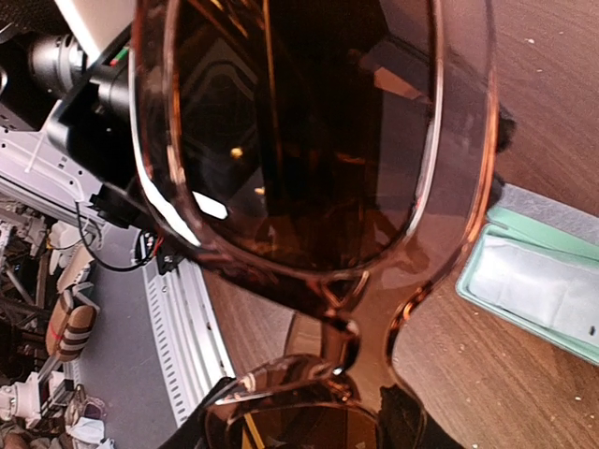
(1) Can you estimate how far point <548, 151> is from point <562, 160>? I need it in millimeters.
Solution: 17
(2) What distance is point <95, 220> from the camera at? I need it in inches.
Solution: 26.2
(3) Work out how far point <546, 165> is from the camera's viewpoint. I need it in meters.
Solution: 0.231
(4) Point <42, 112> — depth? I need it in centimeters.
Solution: 12.5
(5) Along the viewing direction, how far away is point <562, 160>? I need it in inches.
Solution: 8.8
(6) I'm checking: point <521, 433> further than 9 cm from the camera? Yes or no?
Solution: Yes
